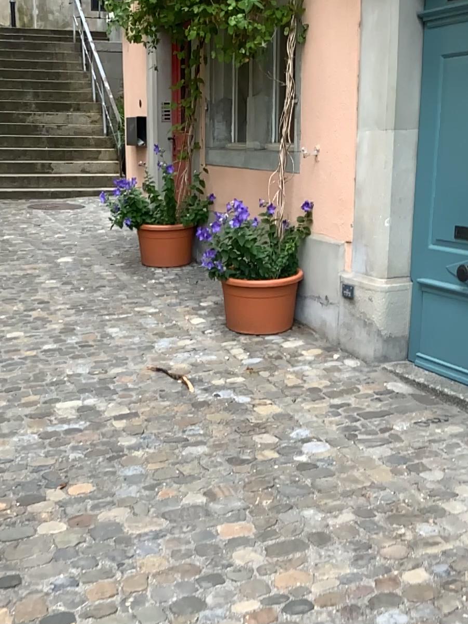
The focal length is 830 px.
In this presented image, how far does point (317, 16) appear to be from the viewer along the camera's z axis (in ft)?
16.5

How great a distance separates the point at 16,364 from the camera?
4591mm

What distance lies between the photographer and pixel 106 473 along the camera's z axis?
3360mm

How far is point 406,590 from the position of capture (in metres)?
2.60

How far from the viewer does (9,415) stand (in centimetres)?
392

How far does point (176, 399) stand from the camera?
4136 mm

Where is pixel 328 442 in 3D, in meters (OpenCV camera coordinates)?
(0.42, 0.58, 3.66)

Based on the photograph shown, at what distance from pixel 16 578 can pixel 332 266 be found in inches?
114

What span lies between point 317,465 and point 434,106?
6.65ft

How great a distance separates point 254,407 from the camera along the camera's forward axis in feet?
13.3

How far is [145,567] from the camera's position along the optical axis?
272cm

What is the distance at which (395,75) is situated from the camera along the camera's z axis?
176 inches

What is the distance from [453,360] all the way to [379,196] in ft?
3.29

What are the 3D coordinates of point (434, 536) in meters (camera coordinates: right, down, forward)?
(0.70, 0.79, 2.91)

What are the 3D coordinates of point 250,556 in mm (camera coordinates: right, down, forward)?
(58, 827, 2794)
